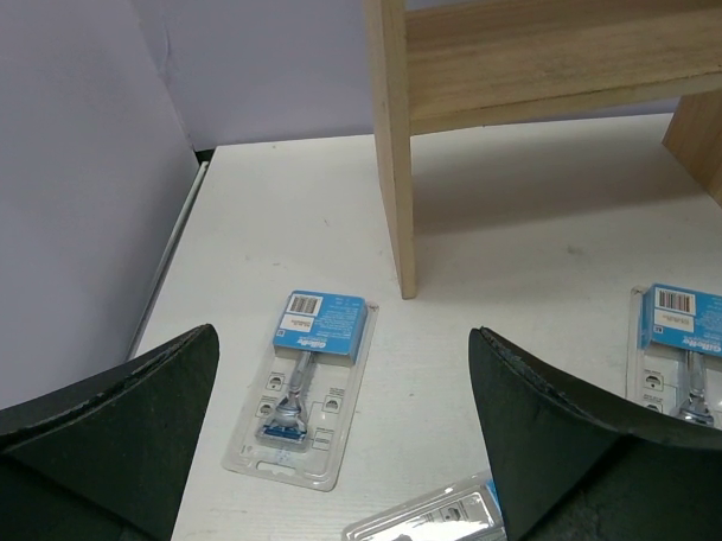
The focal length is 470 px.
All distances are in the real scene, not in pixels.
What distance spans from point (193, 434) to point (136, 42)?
625mm

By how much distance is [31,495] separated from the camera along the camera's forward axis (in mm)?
64

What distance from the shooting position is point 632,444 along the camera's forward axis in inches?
2.43

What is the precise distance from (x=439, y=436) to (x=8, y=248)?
15.88 inches

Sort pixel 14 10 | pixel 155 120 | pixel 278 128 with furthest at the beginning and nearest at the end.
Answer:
pixel 278 128 → pixel 155 120 → pixel 14 10

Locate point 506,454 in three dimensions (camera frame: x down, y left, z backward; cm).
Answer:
(4.5, -3.5, -11.1)

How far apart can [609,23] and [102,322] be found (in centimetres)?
58.2

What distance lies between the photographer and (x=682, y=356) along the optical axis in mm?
422

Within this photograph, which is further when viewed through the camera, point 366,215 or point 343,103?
point 343,103

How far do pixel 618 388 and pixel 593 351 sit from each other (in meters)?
0.040

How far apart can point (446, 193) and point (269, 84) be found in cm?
29.6

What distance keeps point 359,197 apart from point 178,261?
245 mm

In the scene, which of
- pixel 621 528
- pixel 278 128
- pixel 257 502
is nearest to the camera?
pixel 621 528

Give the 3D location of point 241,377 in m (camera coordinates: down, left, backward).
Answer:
(0.107, 0.119, -0.461)

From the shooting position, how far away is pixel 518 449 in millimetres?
103

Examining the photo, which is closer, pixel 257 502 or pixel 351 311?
pixel 257 502

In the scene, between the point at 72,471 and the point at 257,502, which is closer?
the point at 72,471

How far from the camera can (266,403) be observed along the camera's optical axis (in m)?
0.436

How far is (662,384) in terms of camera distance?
1.335 feet

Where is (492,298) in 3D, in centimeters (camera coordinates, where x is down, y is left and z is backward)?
(2.9, -13.8, -49.0)

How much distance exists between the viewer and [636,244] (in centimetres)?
51.5

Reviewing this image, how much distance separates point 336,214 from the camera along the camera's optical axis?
1.986ft

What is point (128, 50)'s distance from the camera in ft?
1.895
